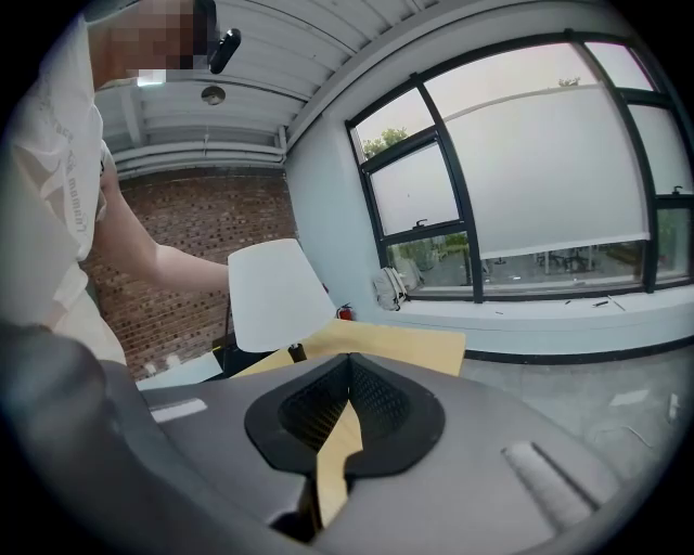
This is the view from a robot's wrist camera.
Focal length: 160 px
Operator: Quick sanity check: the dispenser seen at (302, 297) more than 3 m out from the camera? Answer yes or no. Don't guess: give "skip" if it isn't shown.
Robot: skip
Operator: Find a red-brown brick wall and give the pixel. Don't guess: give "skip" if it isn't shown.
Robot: (206, 249)
